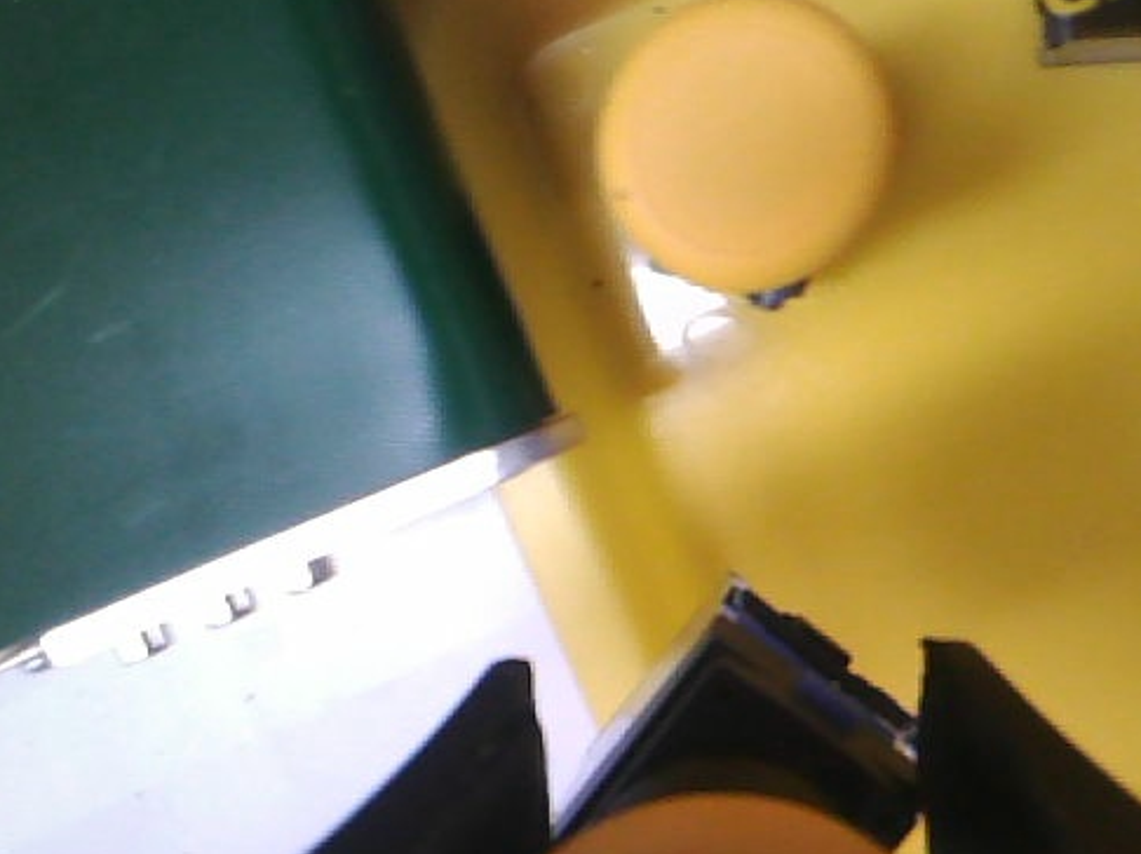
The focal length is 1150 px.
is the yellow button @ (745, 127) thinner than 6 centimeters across Yes
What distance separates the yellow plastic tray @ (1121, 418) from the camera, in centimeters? 22.4
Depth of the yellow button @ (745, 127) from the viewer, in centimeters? 14.8
